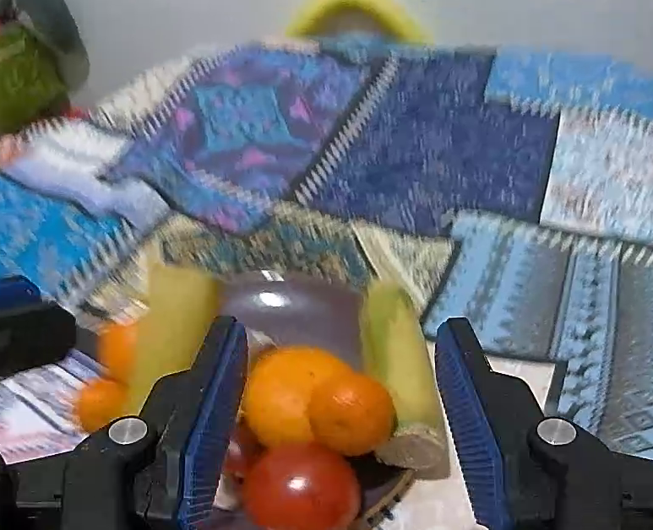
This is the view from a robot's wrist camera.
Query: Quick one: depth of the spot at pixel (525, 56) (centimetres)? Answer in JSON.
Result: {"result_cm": 50.8}
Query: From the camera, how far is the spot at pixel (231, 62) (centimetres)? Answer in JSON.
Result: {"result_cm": 57.9}
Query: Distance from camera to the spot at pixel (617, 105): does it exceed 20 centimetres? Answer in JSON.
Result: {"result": true}
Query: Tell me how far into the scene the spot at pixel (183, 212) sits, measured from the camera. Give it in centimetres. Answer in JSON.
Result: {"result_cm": 44.7}
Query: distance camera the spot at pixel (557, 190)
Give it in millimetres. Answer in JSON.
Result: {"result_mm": 409}
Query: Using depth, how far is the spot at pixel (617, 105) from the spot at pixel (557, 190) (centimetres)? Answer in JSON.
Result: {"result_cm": 12.7}
